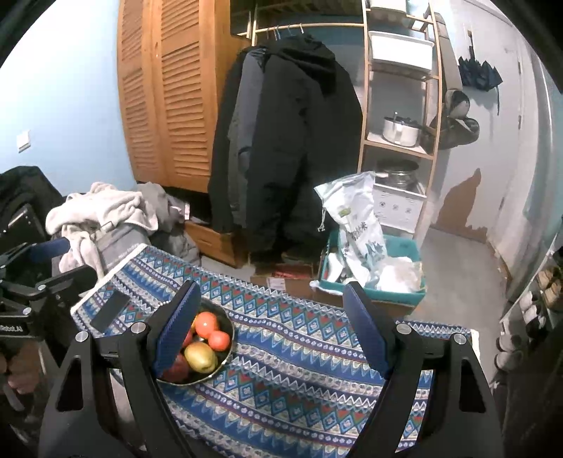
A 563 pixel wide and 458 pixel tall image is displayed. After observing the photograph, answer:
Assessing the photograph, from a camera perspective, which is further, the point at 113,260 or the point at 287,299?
the point at 113,260

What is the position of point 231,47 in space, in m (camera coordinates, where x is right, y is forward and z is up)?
(-0.153, 0.599, 0.681)

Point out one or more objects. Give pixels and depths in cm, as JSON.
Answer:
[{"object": "bowl", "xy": [226, 320], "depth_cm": 45.4}]

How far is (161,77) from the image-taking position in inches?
27.31

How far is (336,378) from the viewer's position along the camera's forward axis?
1.198 ft

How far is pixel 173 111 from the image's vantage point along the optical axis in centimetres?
77.7

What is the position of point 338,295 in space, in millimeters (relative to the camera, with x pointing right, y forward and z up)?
(199, 608, -201)

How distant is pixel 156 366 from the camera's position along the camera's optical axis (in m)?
0.058

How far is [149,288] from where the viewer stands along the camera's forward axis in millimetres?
569

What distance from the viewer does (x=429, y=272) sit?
1046mm

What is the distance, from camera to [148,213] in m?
0.795

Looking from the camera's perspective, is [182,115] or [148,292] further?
[182,115]

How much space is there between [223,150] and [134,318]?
60.6 cm

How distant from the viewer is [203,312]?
0.459 metres

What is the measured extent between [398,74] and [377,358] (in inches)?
41.28

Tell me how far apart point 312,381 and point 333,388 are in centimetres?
4.7

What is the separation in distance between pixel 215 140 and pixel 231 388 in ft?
2.434

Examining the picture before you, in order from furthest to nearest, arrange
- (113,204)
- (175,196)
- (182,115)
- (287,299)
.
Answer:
(175,196), (182,115), (113,204), (287,299)
